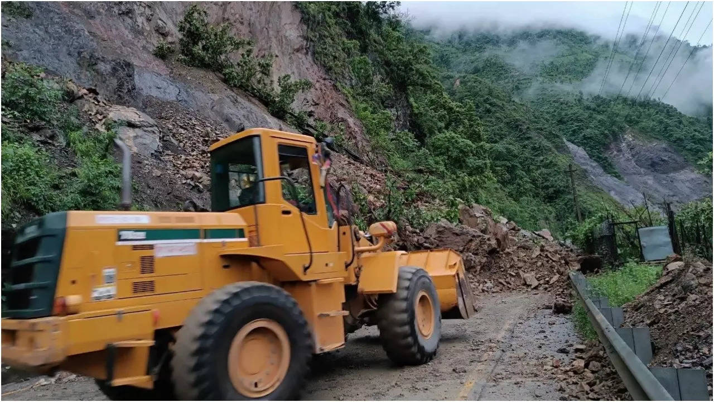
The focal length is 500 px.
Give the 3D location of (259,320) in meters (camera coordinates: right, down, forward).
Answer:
(-0.87, 1.07, 4.42)

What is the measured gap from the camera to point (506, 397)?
484 centimetres

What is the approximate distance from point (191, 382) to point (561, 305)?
28.3 feet

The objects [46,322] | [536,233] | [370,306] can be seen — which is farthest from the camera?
[536,233]

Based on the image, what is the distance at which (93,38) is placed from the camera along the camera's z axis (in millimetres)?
15578

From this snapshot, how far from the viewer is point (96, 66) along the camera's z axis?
14352 mm

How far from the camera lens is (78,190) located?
9.04 m

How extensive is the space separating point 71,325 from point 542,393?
13.9 feet

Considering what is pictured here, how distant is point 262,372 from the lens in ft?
14.5

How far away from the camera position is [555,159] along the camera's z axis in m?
50.9

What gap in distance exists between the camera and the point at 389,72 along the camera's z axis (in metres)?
32.6

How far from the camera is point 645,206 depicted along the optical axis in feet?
60.2

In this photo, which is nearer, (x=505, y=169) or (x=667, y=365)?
(x=667, y=365)

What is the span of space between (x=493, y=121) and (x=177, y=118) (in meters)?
39.6

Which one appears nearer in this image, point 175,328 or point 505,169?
point 175,328

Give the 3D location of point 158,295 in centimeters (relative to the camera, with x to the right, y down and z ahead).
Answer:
(-174, 83, 433)

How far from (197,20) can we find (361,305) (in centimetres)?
1594

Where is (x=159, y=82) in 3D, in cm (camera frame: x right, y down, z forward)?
(-658, -394, 1648)

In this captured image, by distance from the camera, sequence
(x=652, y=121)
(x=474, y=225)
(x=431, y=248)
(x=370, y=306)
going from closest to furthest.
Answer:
(x=370, y=306)
(x=431, y=248)
(x=474, y=225)
(x=652, y=121)

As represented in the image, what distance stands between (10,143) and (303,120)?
1218 centimetres

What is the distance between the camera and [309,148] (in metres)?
5.85

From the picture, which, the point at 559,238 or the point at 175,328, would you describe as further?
the point at 559,238

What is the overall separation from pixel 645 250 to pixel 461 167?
11358mm
